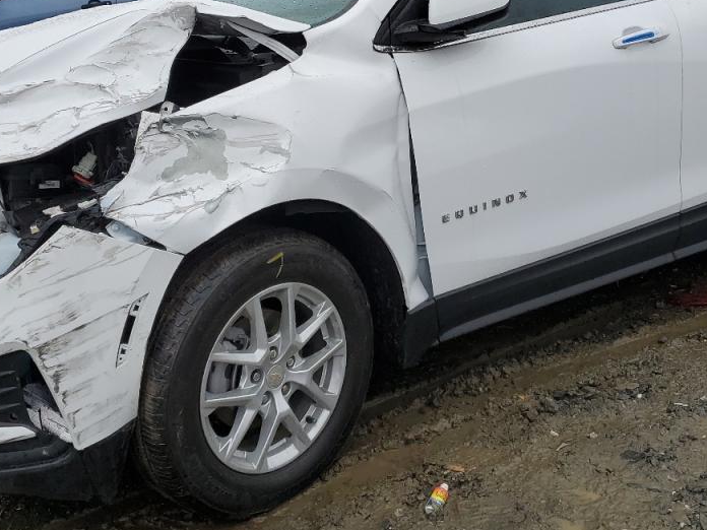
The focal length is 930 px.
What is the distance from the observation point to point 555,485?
291cm

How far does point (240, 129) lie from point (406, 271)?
0.72 m

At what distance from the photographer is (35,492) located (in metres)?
2.48

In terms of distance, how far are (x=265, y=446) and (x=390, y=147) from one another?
948 mm

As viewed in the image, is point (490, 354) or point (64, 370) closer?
point (64, 370)

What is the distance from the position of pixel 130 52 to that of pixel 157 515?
1396mm

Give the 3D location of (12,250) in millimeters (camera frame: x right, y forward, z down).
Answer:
(-886, 2459, -41)

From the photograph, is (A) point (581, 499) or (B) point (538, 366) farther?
(B) point (538, 366)

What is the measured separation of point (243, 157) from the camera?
8.38 ft

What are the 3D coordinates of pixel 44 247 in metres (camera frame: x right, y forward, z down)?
(-0.76, 2.33, -0.05)

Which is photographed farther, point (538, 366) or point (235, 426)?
point (538, 366)

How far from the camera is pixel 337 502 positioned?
2915mm

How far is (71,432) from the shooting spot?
2423 mm

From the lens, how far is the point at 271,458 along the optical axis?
9.21 ft

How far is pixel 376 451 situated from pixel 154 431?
911 mm

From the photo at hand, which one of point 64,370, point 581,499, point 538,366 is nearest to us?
point 64,370

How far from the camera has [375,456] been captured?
3146mm

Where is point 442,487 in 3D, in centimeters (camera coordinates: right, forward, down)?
(27, 293, 68)

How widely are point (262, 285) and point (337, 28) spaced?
2.71 feet

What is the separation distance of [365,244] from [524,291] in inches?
25.5

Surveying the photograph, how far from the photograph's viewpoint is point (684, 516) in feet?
8.90

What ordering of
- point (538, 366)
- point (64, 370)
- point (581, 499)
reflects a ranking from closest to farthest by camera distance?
point (64, 370), point (581, 499), point (538, 366)

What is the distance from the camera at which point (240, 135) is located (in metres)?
2.57
